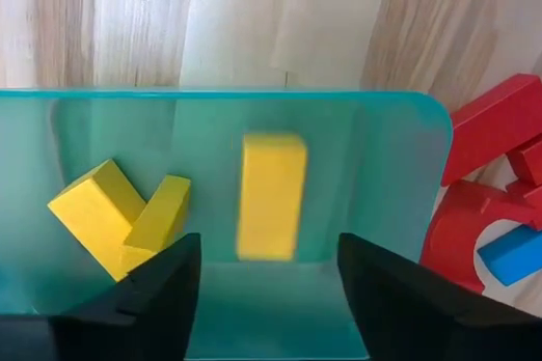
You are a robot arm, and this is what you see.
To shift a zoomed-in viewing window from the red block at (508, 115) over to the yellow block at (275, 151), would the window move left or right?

Left.

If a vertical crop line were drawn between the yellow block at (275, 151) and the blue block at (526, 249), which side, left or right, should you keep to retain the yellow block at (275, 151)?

Left.

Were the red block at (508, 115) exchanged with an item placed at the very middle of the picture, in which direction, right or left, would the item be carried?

Right.

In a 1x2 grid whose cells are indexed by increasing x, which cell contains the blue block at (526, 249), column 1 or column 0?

Column 1.

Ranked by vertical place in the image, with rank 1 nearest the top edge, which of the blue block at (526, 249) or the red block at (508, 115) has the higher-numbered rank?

The blue block.

